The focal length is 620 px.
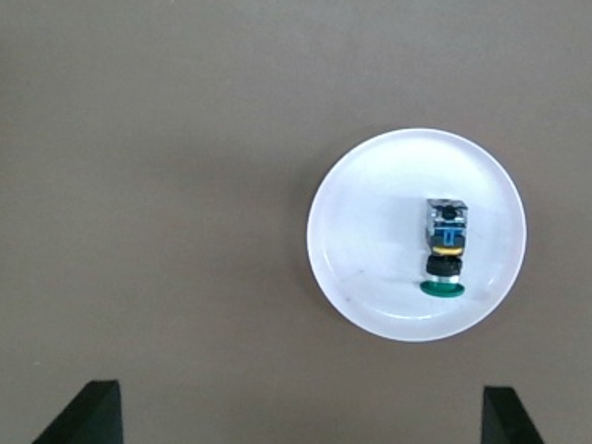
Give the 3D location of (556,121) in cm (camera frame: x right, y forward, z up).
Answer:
(22.2, 50.4, 8.5)

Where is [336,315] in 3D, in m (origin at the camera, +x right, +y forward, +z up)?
(0.037, 0.560, -0.084)

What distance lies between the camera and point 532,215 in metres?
0.524

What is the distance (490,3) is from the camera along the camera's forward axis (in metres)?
0.487

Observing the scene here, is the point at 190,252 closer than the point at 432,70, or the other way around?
the point at 432,70

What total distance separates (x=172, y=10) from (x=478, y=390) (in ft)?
1.415

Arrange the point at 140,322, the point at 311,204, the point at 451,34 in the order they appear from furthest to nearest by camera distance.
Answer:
1. the point at 140,322
2. the point at 311,204
3. the point at 451,34

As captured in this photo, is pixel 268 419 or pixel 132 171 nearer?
pixel 132 171

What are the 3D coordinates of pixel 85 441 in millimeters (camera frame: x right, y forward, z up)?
(-44, 136, -46)

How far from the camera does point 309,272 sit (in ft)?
1.816

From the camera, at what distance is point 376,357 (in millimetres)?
566

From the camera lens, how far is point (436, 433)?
1.895 feet

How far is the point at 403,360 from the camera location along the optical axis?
1.851ft

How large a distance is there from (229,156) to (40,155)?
6.51 inches

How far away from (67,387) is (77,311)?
0.076 m

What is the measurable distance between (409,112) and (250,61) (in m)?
0.141

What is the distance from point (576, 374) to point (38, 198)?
50.8 cm

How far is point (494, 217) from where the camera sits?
52.0 cm

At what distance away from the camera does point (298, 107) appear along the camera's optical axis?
0.521 m

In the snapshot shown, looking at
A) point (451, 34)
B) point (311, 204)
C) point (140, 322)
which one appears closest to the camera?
point (451, 34)

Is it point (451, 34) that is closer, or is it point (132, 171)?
point (451, 34)

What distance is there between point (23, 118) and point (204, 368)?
0.272 meters

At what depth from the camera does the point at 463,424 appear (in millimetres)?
573
